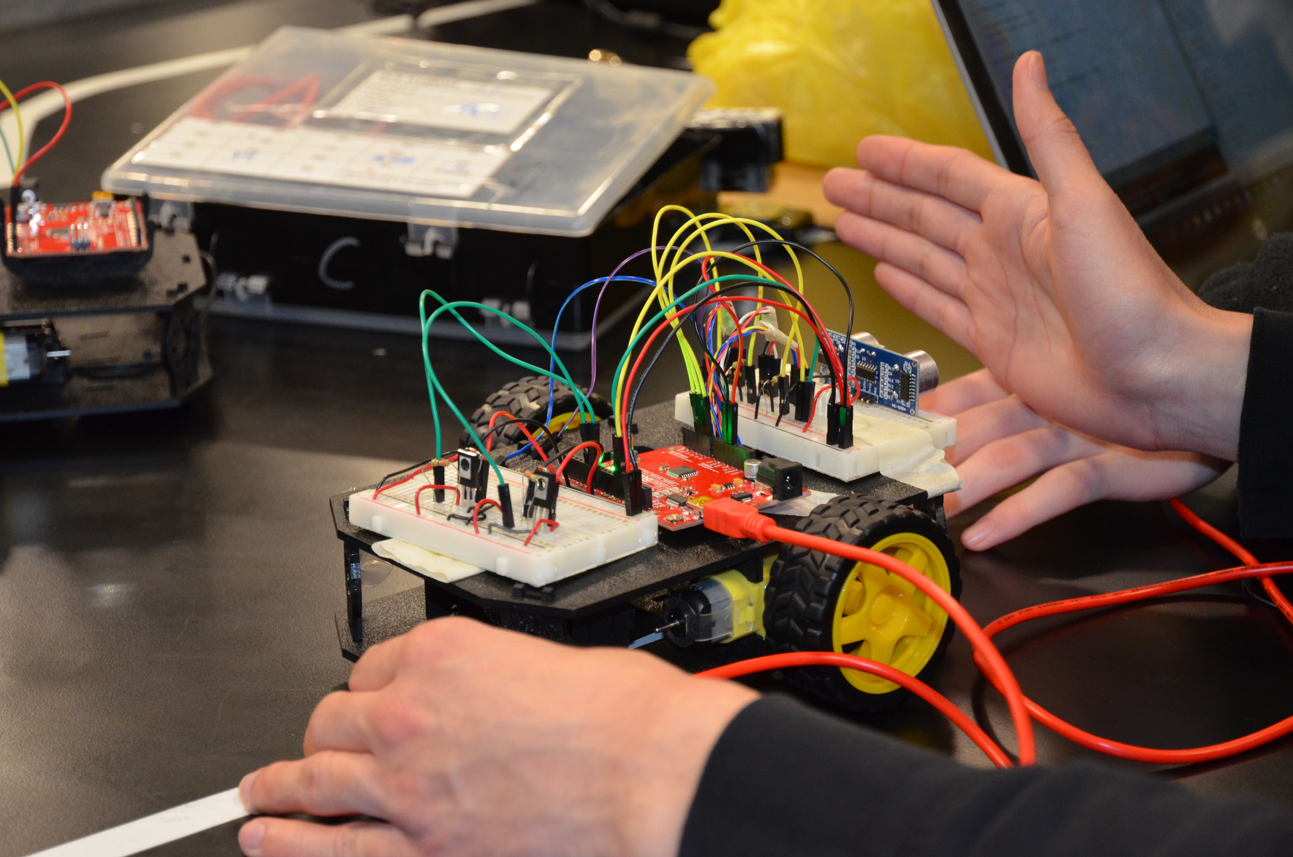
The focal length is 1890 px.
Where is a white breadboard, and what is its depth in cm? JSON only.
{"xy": [499, 545], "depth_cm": 56.0}
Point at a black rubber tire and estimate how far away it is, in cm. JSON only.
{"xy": [825, 583], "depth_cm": 56.7}
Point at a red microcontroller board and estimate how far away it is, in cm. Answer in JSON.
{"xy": [692, 484], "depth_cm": 61.8}
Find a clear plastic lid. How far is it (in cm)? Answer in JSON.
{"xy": [414, 136], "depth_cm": 94.1}
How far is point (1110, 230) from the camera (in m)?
0.65
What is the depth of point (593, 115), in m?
0.97
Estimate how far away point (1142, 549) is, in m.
0.69
